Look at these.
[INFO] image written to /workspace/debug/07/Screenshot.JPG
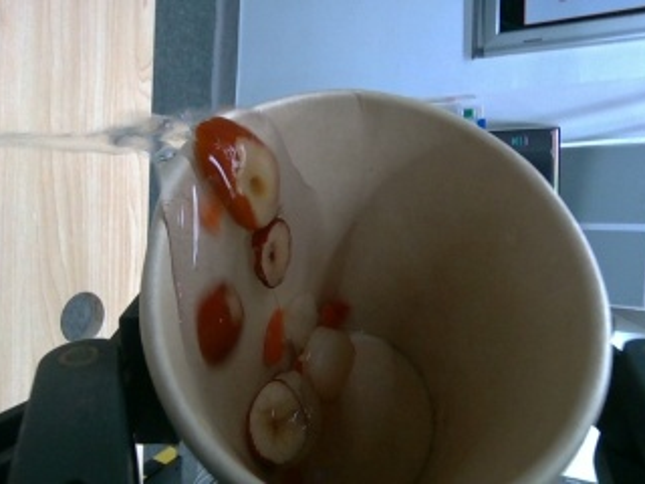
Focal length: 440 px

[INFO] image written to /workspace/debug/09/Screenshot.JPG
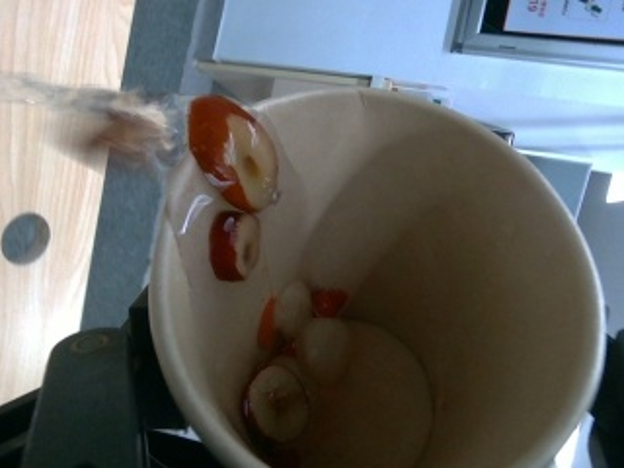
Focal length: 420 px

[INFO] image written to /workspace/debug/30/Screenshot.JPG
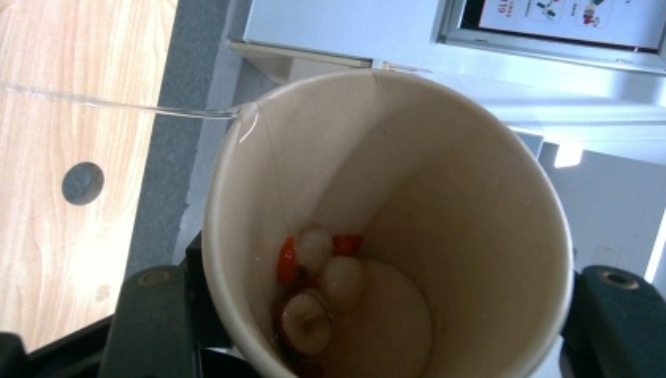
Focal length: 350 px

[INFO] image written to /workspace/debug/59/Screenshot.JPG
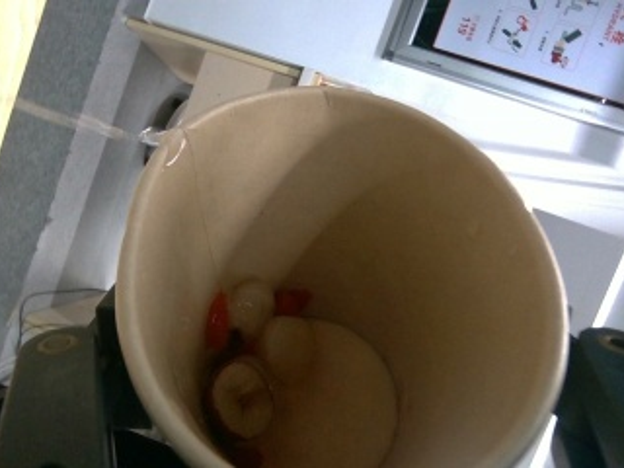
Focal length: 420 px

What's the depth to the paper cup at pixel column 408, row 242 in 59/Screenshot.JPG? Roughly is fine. about 12 cm
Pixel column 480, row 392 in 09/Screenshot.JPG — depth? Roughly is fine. about 10 cm
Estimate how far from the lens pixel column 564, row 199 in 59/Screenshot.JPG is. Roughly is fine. about 186 cm
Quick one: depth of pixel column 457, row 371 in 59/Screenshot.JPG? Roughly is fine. about 10 cm
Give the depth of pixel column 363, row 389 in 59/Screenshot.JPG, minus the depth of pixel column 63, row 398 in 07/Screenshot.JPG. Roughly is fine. 8 cm
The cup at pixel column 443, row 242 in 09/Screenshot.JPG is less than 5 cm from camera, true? no
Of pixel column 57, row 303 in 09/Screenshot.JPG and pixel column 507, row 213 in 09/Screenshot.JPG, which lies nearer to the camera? pixel column 507, row 213 in 09/Screenshot.JPG
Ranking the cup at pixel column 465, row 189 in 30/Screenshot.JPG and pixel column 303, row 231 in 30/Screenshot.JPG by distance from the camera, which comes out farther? pixel column 303, row 231 in 30/Screenshot.JPG
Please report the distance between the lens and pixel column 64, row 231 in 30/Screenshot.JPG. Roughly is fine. about 37 cm
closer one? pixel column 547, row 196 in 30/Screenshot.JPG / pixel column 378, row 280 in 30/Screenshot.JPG pixel column 547, row 196 in 30/Screenshot.JPG
